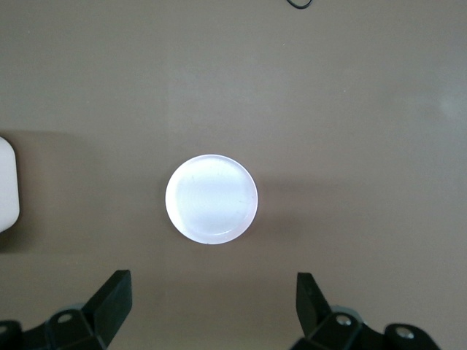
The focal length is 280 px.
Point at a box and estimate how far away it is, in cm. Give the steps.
Position in the image: (6, 183)
Endpoints: (10, 144), (10, 227)
Apparent size = 227 - 144 = 83 px
Real size: about 16.6 cm
Distance = focal length * real size / apparent size = 280 * 16.6 / 83 = 56.0 cm
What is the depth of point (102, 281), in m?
0.610
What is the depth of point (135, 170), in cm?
57.6
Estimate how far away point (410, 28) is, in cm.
53.9
